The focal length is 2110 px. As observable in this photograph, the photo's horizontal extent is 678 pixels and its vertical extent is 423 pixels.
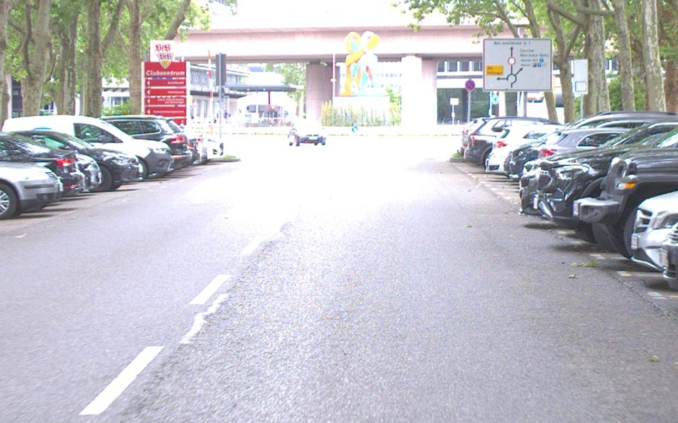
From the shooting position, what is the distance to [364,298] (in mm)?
18334

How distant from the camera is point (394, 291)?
19.1 m

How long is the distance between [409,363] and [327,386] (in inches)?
49.7

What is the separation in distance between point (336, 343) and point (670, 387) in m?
2.92

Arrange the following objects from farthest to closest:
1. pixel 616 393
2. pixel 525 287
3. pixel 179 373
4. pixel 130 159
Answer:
pixel 130 159 > pixel 525 287 > pixel 179 373 > pixel 616 393

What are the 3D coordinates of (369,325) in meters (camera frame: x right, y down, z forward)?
(0.23, 0.86, 15.96)

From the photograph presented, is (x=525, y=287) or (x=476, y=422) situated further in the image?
(x=525, y=287)

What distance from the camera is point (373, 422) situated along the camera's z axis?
1091 cm

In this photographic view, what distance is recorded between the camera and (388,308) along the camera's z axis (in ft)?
56.8

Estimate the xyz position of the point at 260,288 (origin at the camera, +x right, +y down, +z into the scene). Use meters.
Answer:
(-0.71, 0.69, 19.16)

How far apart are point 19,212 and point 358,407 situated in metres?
23.7

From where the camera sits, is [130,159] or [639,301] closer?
[639,301]

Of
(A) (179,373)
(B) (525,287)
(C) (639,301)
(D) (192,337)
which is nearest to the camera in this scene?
(A) (179,373)

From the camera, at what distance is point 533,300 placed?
18373 mm

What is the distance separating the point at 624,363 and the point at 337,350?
1.94m

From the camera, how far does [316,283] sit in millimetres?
19781

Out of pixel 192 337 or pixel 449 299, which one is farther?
pixel 449 299

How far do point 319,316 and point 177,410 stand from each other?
5.34 metres

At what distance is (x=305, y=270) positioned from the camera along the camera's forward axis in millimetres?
21450

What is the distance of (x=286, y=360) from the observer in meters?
13.7

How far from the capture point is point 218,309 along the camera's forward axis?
17.0m

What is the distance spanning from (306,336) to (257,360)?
1.49 metres

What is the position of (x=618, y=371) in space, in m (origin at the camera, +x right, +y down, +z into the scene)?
(1.78, 1.01, 13.38)
